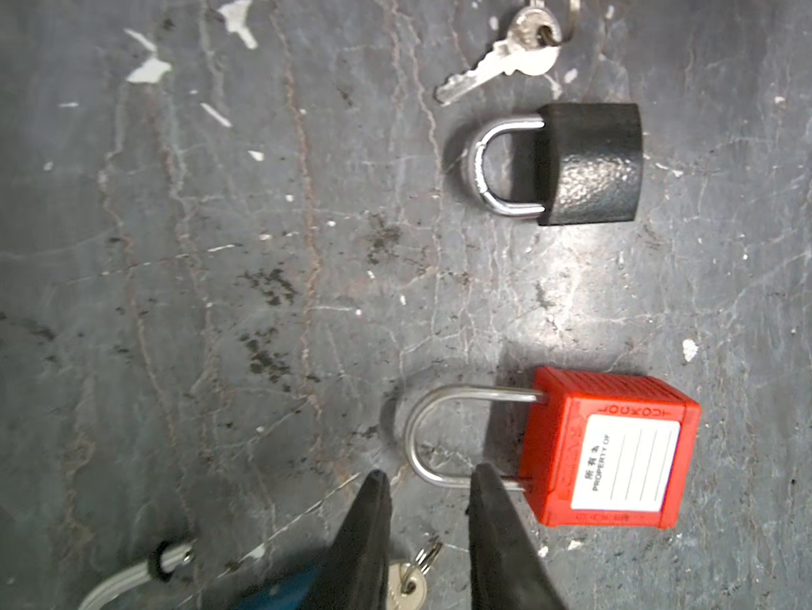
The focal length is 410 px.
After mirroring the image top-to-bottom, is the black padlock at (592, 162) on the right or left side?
Right.
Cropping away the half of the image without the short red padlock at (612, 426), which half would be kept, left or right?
Right.
